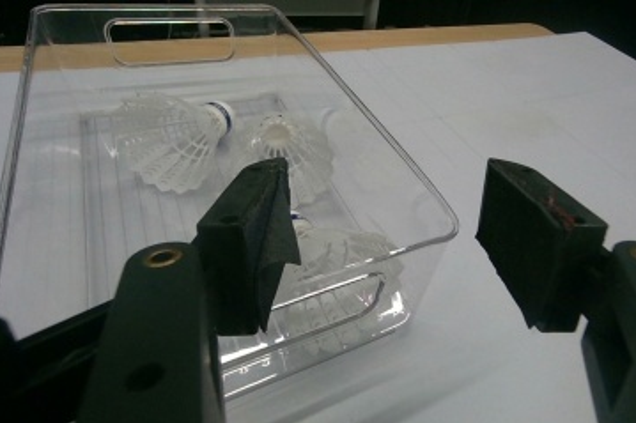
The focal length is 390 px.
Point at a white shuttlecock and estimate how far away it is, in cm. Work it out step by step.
Position in the image: (167, 130)
Edges: (163, 190), (175, 97)
Size in pixels = √((175 - 163)² + (190 - 97)²) = 94 px
Physical size ≈ 6.0 cm
Depth = focal length × physical size / size in pixels = 390 × 6.0 / 94 = 24.9 cm
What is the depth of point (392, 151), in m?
0.19
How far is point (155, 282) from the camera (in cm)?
6.7
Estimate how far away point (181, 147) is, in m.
0.26
